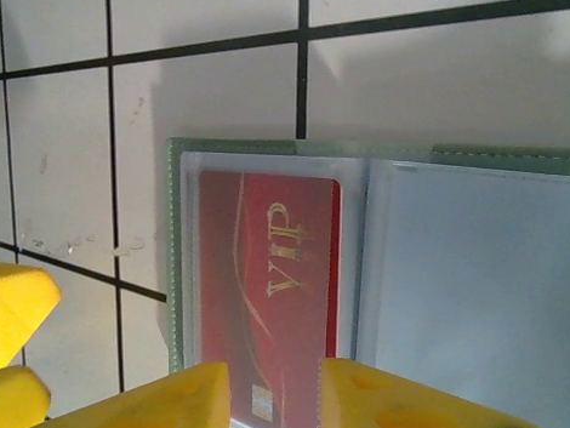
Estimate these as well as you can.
Operator: How far is it from the dark red VIP credit card @ (263, 278) over to point (220, 426)? No need to be exact. Write numbers in words.
Robot: Seventy-one millimetres
Operator: What's the camera's distance to the dark red VIP credit card @ (263, 278)? No need to be exact. Write numbers in words.
Robot: One hundred forty-nine millimetres
Operator: What is the true 3D distance from point (212, 182) to point (251, 103)? No need to be exact. Write numbers in words.
Robot: Thirty-one millimetres
Operator: Which is the far one, point (191, 91) or point (220, 426)?
Robot: Point (191, 91)
Operator: Distance from point (11, 235) to point (191, 91)? No need to be exact. Write numbers in words.
Robot: One hundred seventy-three millimetres
